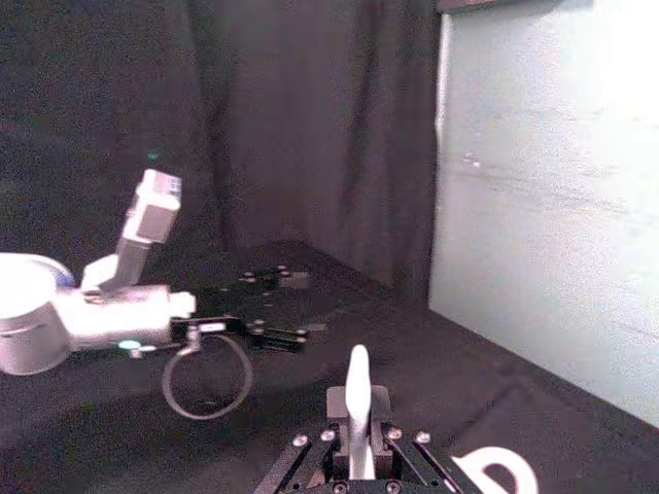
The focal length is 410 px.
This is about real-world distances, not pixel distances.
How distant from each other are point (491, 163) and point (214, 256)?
606 mm

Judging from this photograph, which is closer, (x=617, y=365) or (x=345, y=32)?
(x=617, y=365)

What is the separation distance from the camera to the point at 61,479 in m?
0.37

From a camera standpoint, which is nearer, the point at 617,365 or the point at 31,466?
the point at 31,466

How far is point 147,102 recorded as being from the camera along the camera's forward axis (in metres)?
0.71

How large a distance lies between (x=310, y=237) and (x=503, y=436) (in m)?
0.64

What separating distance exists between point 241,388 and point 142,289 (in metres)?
0.17

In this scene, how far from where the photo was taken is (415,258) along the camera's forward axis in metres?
0.97

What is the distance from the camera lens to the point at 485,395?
455mm

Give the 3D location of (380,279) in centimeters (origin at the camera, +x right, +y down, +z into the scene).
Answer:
(13.1, 8.0, 102.7)

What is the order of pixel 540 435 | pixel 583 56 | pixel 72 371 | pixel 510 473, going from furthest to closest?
pixel 583 56 > pixel 72 371 > pixel 540 435 > pixel 510 473

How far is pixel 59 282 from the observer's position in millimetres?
363

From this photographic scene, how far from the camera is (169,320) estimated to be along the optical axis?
37.7 centimetres

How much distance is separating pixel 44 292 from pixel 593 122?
784 millimetres

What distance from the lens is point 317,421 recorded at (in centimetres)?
42.7

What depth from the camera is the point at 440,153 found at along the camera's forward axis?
0.91 m

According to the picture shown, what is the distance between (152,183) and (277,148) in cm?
57.4

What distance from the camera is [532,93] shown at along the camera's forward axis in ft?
2.38

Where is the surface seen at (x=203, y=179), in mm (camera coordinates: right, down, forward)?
(-248, -135, 801)

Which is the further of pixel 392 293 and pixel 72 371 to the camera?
pixel 392 293

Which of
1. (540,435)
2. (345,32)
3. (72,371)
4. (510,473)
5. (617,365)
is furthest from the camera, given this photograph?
(345,32)

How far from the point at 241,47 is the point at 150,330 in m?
0.58

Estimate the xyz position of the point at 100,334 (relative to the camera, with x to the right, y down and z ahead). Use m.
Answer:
(-0.201, 0.077, 0.355)
